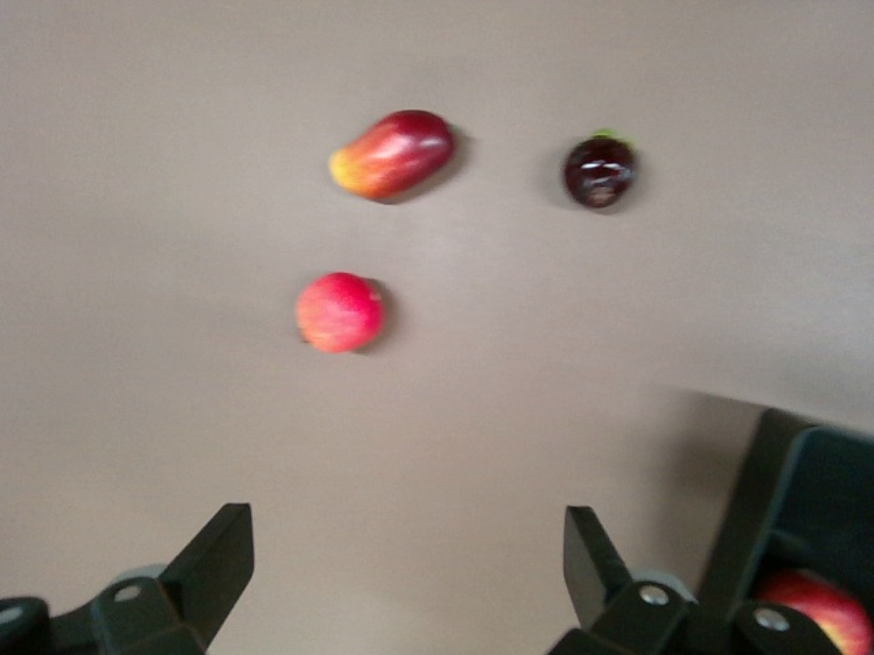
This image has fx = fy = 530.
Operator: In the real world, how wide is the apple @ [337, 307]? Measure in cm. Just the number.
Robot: 8.0
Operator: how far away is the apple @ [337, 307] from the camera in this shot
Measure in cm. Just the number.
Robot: 48.1
